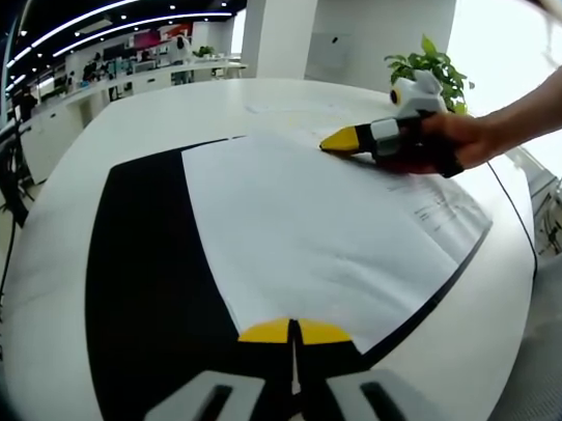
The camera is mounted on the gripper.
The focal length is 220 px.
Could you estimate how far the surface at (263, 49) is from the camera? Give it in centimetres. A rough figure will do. 215
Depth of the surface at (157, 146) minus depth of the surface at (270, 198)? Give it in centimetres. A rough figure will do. 8
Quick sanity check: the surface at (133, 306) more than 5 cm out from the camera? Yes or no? yes
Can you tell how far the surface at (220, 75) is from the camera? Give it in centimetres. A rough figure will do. 433
